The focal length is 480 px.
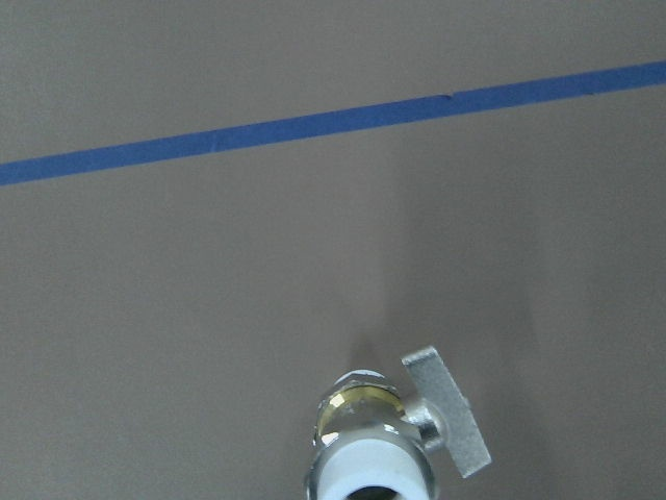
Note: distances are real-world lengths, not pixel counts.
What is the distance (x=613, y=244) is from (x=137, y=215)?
0.726ft

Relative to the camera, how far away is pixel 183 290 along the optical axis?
229 mm

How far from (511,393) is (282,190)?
143 mm

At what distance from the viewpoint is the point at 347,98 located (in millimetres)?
222

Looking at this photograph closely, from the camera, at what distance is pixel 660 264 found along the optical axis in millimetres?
222

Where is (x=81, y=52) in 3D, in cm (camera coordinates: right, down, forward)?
(-11.7, -9.3, 22.4)

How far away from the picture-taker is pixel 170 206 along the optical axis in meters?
0.227

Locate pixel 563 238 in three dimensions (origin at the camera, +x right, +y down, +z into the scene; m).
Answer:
(0.106, -0.007, 0.223)

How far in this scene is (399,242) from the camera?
0.737 feet

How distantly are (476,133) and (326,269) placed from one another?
93 mm

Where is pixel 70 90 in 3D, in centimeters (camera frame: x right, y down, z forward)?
(-12.3, -7.6, 22.5)

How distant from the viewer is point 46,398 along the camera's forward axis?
23.3 cm

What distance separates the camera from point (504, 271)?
0.735 ft

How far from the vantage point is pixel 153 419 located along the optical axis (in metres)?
0.232

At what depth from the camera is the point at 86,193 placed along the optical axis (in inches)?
8.95

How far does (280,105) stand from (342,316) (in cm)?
10.2

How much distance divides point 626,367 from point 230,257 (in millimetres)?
192

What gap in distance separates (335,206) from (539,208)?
0.308 feet
